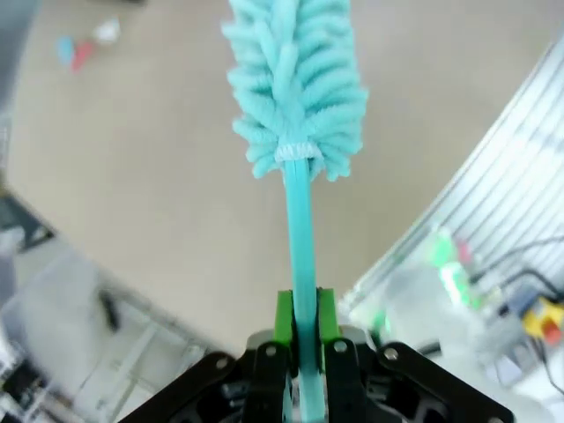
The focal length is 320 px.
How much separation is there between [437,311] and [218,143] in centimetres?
37.7

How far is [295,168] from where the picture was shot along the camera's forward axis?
12.1 cm

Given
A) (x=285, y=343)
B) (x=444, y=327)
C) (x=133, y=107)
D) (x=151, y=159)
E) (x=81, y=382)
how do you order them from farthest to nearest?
(x=81, y=382) > (x=444, y=327) > (x=151, y=159) > (x=133, y=107) > (x=285, y=343)

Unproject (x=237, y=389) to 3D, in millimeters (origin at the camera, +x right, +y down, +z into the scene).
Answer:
(-16, 57, 95)

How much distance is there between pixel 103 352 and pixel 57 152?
2496 millimetres

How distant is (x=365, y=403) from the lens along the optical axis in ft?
0.252

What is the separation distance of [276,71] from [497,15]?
0.295m

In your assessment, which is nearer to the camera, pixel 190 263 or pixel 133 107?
pixel 133 107

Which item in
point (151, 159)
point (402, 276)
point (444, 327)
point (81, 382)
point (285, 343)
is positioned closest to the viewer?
point (285, 343)

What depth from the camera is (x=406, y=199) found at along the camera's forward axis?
0.334 meters

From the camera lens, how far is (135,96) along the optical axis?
33.1cm

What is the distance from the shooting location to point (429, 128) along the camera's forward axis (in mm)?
297

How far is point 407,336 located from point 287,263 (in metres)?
0.209

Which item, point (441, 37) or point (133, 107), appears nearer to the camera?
point (441, 37)

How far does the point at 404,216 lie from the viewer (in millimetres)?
344

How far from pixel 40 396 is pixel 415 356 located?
5245 mm

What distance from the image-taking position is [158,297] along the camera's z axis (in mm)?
467

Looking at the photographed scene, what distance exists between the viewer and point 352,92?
0.121 meters

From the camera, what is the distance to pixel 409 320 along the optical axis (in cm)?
43.9

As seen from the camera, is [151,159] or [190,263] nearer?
[151,159]

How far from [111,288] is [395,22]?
206.1 cm

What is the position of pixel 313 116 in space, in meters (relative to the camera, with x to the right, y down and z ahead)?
(0.010, -0.038, 0.117)

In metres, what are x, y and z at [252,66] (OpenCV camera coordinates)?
(-0.014, -0.061, 0.120)
